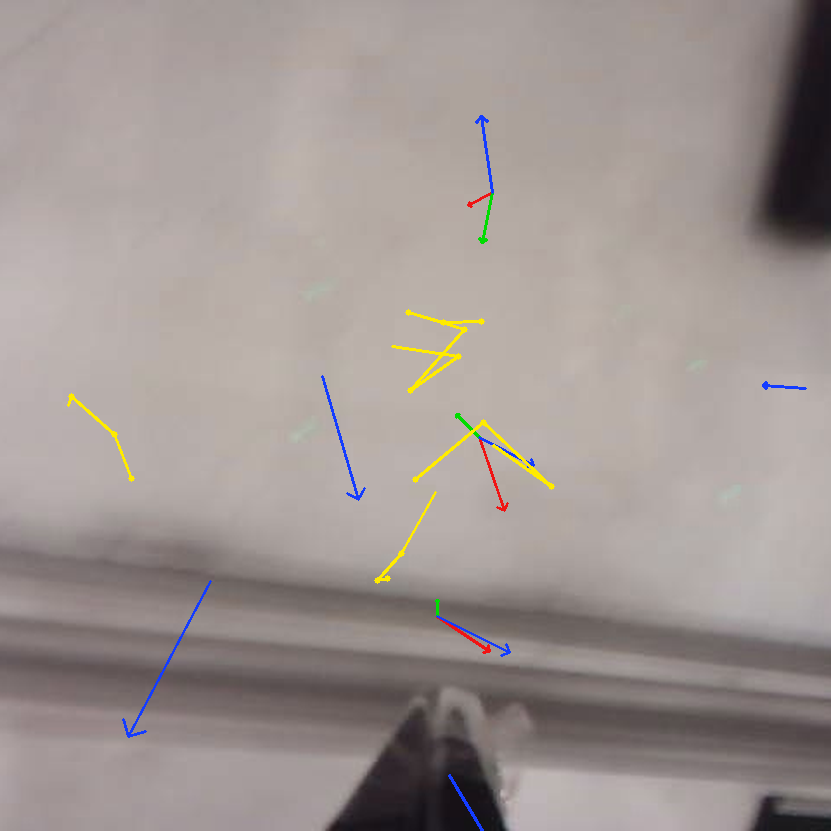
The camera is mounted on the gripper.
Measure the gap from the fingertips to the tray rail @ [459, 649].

36.3 cm

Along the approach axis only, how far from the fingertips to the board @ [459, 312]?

28.6 cm

